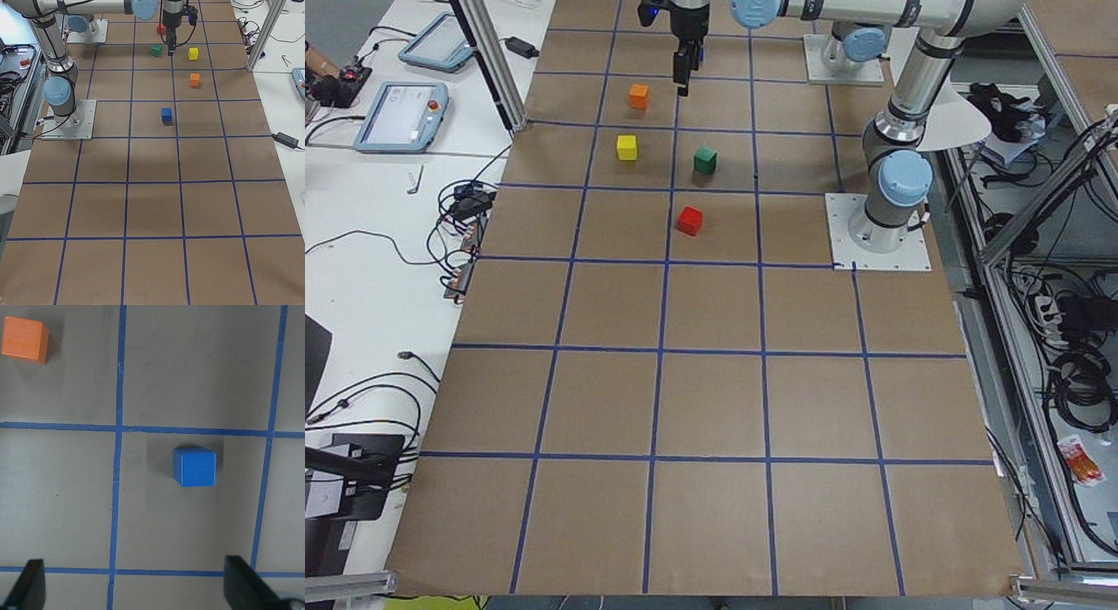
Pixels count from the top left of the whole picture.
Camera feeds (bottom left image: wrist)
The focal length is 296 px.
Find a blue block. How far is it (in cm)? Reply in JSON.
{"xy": [194, 465], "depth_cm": 41.3}
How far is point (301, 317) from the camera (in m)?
0.430
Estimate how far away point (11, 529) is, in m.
0.474
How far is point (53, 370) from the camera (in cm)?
43.6
